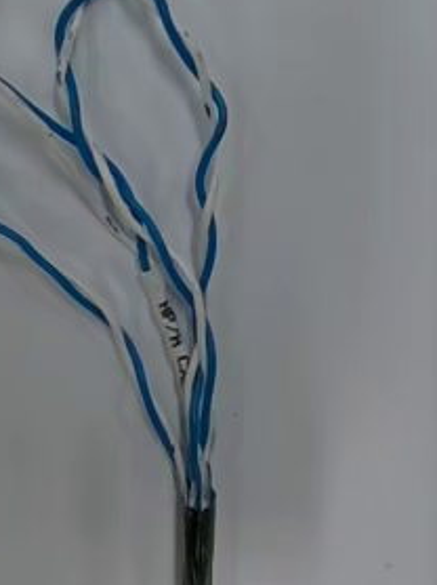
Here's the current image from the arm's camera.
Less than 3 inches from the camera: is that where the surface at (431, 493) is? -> No.
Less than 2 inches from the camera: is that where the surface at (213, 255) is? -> No.
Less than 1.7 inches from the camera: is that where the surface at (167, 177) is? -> No.
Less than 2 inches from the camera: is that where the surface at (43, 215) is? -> No.
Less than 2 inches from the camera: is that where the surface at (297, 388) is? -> No.
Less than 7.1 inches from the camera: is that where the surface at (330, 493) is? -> Yes.
